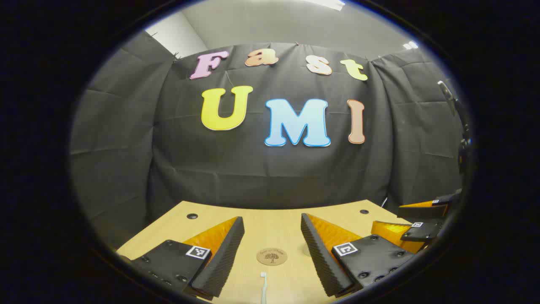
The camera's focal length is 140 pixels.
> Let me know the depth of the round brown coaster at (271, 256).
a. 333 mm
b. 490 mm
a
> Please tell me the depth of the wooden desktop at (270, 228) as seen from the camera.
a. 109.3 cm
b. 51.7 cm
b
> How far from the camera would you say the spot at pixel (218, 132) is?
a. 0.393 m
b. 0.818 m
b
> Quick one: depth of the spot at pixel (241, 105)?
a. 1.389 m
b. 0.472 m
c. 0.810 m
c
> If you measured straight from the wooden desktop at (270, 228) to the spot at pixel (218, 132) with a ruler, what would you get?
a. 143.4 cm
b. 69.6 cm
b
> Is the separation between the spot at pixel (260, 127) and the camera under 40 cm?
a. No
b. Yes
a
